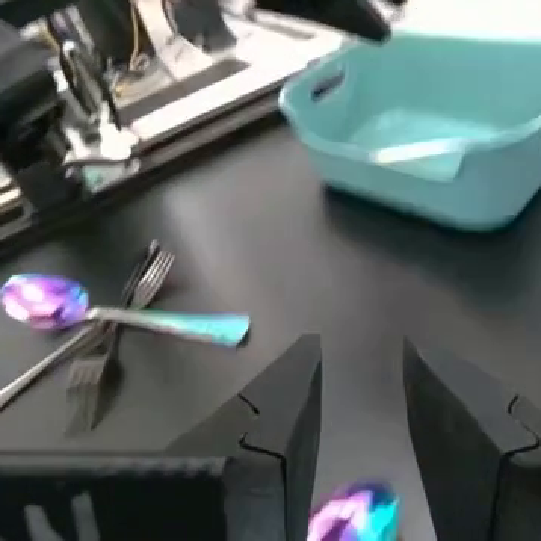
Compared with the right side of the image, does the left side show more or less of the fork @ (91, 367)?

more

If you ran np.flipud on the photo, which side would the fork @ (91, 367) appear on, left or right?

left

